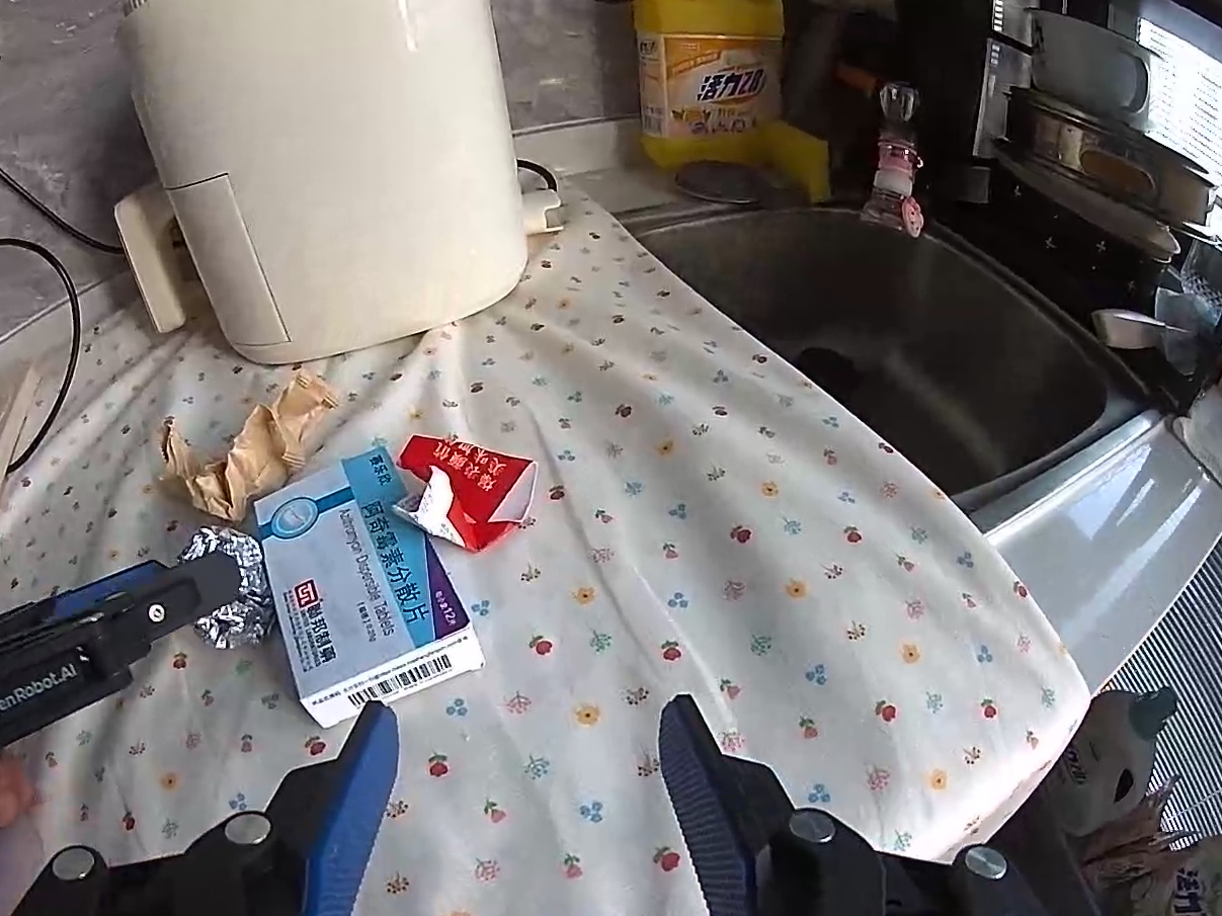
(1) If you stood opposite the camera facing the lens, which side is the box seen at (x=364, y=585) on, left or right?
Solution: Right
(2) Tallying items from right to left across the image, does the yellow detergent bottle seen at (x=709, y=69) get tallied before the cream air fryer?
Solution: Yes
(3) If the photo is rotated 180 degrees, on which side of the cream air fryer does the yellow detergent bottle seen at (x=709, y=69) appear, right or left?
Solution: Left
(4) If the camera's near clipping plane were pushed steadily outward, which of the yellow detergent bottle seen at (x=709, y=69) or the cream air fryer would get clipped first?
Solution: The cream air fryer
